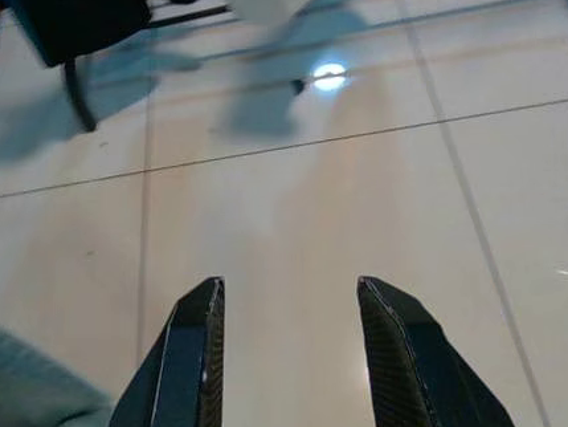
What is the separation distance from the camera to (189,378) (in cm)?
7.7

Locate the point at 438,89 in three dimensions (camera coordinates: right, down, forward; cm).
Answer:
(28.8, -23.3, 102.4)

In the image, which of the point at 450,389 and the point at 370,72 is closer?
the point at 450,389

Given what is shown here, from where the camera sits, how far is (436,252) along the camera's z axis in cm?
86.6

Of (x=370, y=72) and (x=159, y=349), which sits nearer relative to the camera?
(x=159, y=349)

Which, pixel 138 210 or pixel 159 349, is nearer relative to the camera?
pixel 159 349

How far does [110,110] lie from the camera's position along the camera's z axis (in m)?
1.11

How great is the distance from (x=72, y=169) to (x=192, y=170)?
25.3 cm

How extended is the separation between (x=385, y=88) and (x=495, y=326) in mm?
486

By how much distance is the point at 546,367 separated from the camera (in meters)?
0.77

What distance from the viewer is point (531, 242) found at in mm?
859

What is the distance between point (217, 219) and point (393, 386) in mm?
860

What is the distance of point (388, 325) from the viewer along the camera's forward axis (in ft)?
0.30

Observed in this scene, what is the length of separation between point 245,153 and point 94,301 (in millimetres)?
380

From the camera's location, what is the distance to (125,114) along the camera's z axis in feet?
3.61

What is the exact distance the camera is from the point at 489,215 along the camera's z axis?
2.912ft

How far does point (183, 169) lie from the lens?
100.2 cm

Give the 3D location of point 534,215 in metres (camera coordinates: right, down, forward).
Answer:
(0.397, 0.003, 0.880)

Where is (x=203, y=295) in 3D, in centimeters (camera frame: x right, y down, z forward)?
(-1.5, 1.5, 9.9)

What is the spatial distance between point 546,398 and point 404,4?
0.82 m

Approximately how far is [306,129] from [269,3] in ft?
0.82
